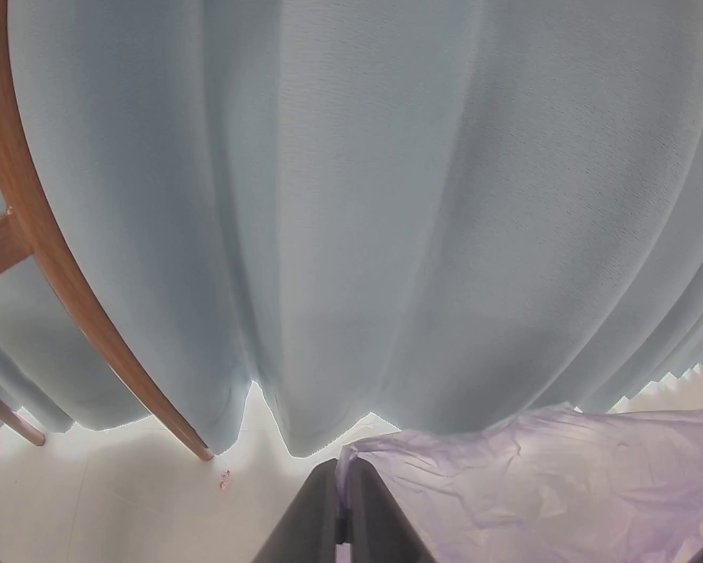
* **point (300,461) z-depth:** 0.356 m
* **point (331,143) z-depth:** 0.123 m
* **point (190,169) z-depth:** 0.212 m
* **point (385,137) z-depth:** 0.136 m
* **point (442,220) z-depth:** 0.225 m
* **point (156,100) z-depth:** 0.152 m
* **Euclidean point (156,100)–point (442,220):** 0.236 m
